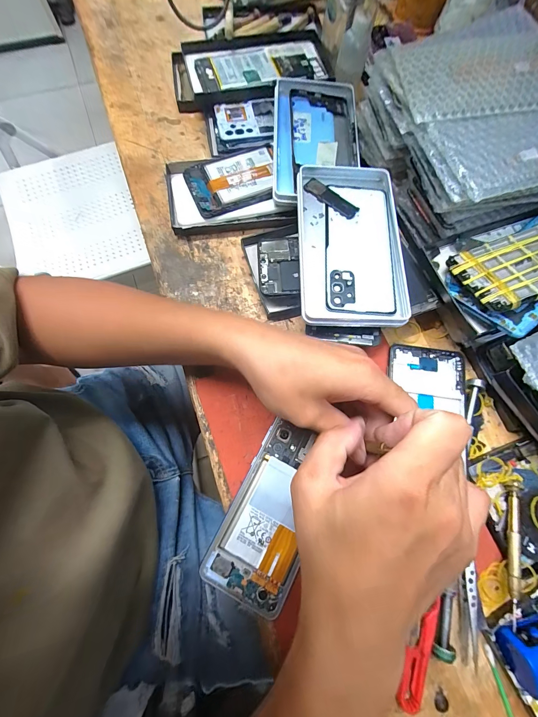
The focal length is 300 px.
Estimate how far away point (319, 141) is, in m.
0.344
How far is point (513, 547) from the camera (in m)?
0.245
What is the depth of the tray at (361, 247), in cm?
30.5
